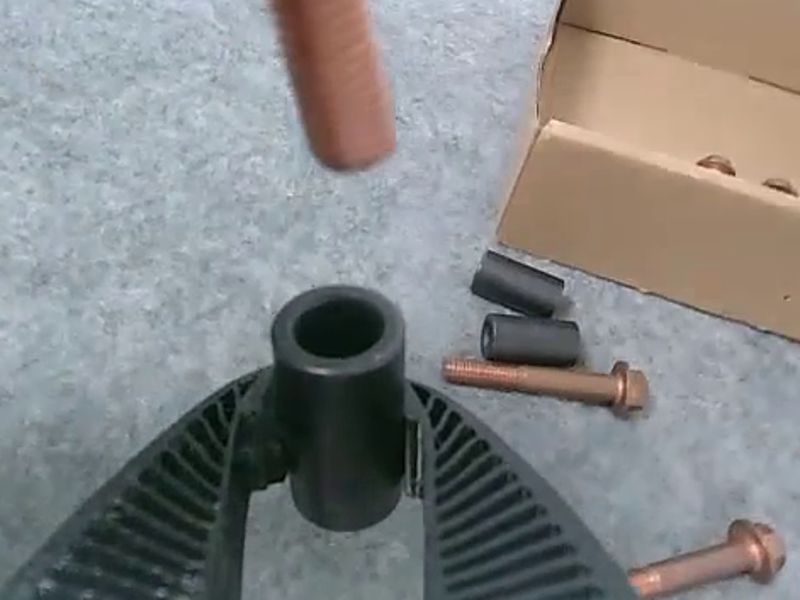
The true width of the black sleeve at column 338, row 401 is 2.0 cm.
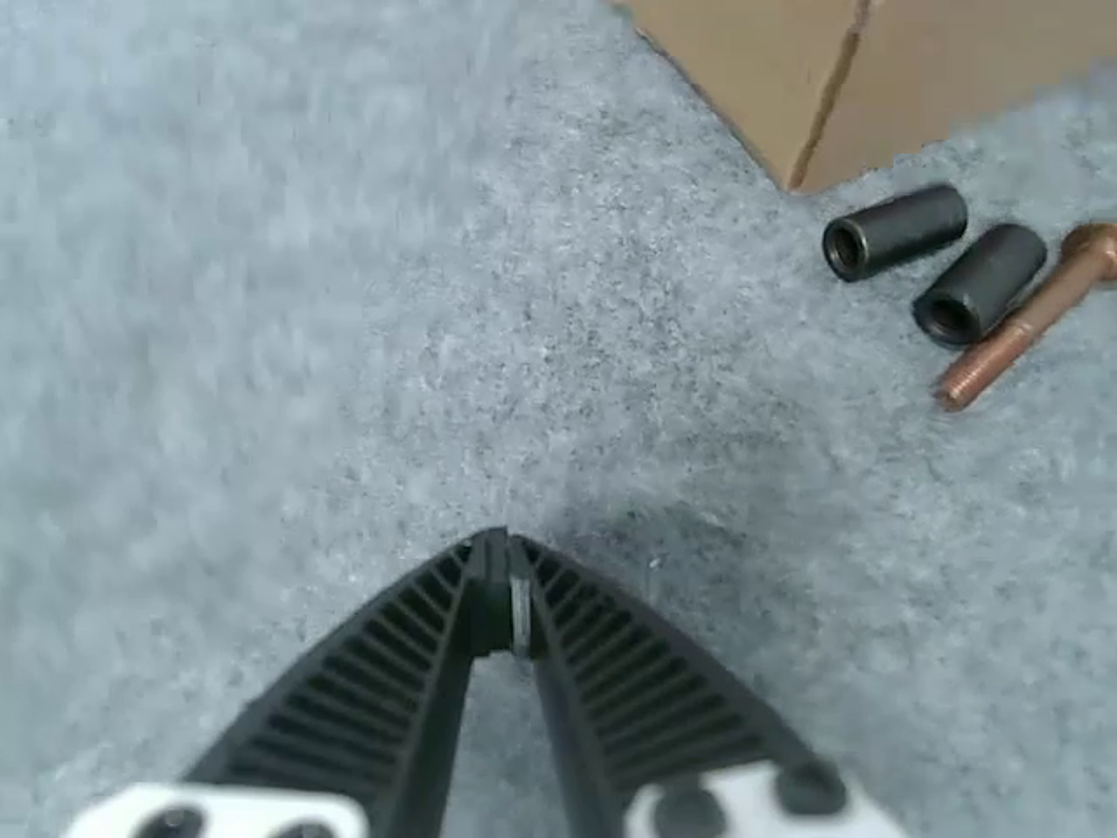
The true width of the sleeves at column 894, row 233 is 1.7 cm.
